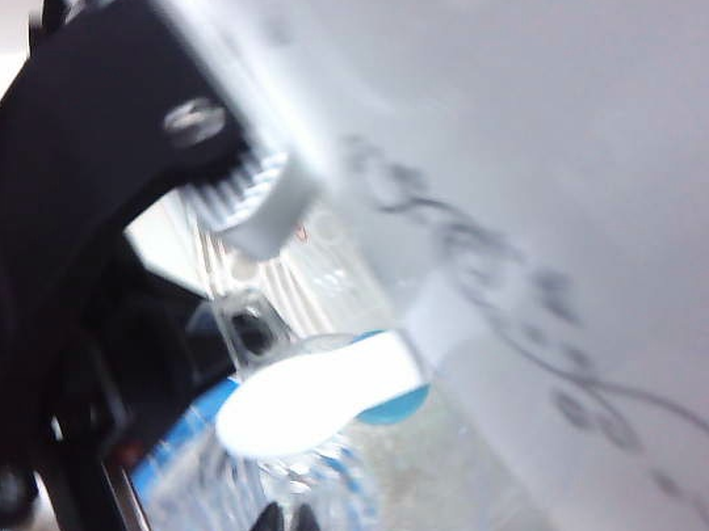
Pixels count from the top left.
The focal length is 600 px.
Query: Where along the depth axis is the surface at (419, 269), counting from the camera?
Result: 10.9 centimetres
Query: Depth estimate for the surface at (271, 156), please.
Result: 10.9 centimetres
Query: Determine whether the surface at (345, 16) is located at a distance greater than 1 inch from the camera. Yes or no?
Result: Yes
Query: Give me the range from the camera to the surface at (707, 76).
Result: 4.7 centimetres
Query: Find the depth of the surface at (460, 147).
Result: 8.0 centimetres
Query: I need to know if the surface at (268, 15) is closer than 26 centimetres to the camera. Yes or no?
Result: Yes
